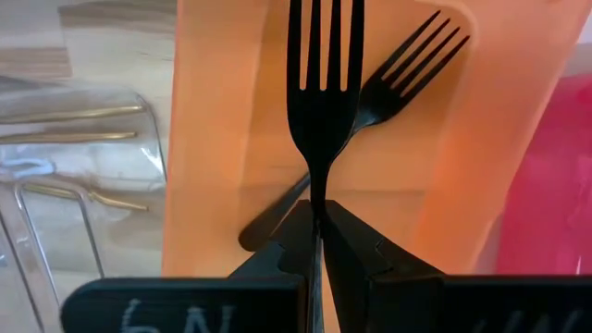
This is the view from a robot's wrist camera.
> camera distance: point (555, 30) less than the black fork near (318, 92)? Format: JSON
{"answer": false}
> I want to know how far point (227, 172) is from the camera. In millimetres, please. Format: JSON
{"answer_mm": 197}
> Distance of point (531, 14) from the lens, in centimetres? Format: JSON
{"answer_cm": 13.4}
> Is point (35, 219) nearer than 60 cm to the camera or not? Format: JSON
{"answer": true}
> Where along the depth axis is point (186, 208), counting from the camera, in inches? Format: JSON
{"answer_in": 8.4}
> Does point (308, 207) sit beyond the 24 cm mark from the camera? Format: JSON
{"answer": false}
